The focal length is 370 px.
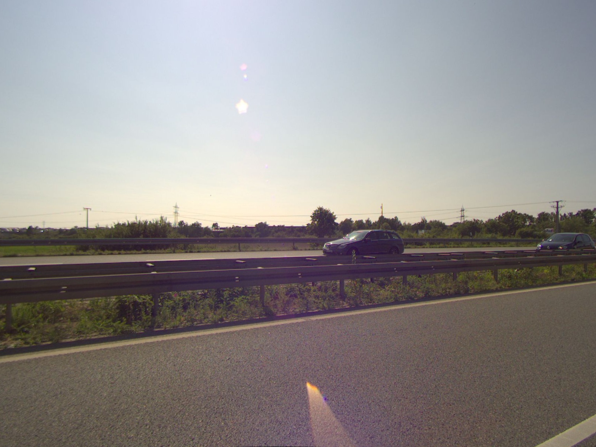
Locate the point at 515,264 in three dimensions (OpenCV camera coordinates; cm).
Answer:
(678, 123, 1182)

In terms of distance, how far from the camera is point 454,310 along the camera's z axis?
682 cm

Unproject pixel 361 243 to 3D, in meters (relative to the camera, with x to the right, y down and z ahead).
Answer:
(3.05, 0.92, 18.05)

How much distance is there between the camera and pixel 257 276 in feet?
22.0

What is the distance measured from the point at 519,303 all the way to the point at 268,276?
5031 mm

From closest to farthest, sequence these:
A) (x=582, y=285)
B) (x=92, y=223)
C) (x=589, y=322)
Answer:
1. (x=589, y=322)
2. (x=582, y=285)
3. (x=92, y=223)

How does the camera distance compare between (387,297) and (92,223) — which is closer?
(387,297)

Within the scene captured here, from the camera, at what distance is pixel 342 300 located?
7.77 meters

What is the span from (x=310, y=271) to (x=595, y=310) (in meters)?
5.41

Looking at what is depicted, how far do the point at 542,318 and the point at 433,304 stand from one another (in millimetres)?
1730

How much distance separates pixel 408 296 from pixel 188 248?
587 inches

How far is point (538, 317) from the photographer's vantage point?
6368 millimetres

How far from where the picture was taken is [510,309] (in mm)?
6960

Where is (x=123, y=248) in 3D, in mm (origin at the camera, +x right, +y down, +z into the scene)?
(-9395, 1287, 19282)

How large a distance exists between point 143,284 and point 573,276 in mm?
13001

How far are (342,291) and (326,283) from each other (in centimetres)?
52

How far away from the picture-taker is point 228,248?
21660 millimetres

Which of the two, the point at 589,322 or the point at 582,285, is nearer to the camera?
the point at 589,322

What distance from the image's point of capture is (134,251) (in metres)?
17.8

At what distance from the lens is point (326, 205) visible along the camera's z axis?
31.5 m

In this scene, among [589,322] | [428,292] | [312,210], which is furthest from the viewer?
[312,210]

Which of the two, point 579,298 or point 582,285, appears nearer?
point 579,298

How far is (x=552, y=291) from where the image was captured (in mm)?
9156
